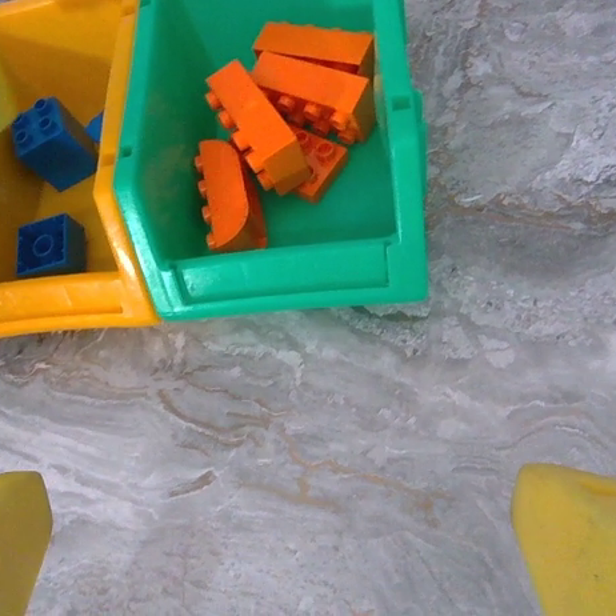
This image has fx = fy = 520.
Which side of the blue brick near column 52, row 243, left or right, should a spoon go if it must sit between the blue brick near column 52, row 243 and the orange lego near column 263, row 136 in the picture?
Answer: Right.
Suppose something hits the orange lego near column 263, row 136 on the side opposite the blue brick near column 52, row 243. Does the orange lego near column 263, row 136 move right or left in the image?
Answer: Left.
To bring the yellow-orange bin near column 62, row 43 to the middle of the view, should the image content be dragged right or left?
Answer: Right.
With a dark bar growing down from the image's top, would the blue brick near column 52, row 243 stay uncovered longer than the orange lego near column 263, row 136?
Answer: Yes.
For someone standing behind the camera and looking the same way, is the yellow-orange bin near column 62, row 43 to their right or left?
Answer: Left.
